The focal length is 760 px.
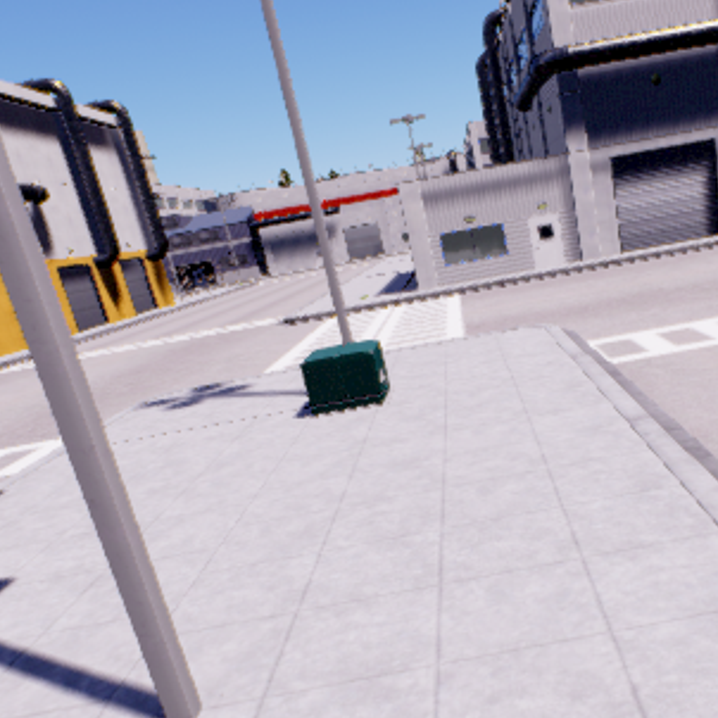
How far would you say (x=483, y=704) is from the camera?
4530 millimetres

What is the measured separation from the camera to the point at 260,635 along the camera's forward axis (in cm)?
627

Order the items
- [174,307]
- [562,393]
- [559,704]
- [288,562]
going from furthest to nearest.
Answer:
[174,307] → [562,393] → [288,562] → [559,704]

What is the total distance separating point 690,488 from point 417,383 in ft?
28.1

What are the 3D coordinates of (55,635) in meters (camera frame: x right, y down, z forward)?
(-2.71, 2.58, 7.36)

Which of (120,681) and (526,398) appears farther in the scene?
(526,398)

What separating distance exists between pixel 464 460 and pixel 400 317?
2088 centimetres

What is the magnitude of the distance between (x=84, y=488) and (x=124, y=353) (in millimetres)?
34653

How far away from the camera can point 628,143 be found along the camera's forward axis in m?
35.5

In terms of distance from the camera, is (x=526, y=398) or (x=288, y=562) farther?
(x=526, y=398)

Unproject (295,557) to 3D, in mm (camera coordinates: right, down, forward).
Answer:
(-604, 2038, 7775)

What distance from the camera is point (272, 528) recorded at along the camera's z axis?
28.9ft

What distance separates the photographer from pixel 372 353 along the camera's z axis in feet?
45.7

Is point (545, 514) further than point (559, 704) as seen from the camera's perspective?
Yes

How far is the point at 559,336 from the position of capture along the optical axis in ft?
56.0

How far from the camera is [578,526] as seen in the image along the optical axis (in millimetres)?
6805

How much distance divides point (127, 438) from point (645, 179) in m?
28.7

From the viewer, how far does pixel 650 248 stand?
119ft

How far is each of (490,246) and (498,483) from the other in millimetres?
29821

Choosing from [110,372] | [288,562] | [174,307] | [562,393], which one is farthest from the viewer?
[174,307]

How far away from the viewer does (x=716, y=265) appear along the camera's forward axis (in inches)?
1051

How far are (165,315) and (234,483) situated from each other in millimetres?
55705

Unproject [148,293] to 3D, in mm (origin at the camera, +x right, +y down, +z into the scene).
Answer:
(-17381, -5040, 72308)
